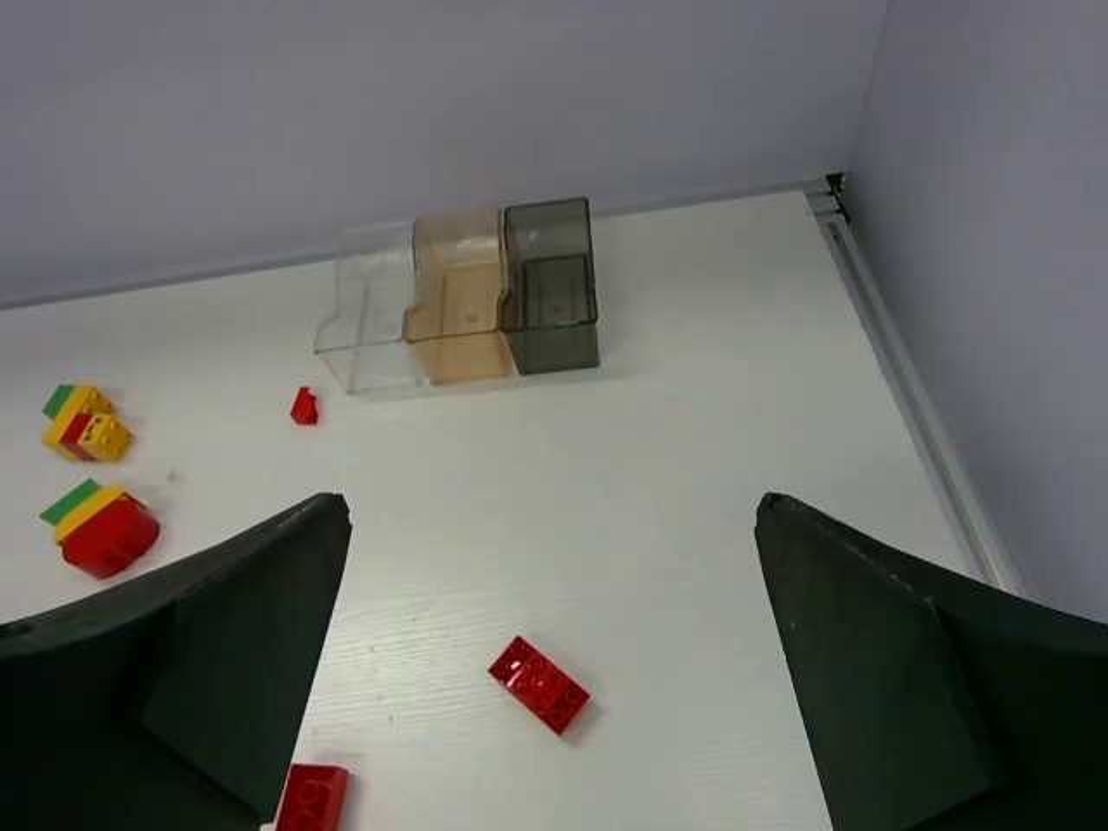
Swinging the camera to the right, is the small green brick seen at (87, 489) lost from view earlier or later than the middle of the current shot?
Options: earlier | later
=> earlier
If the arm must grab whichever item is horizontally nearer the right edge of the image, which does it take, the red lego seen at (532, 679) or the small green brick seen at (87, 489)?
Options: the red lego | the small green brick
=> the red lego
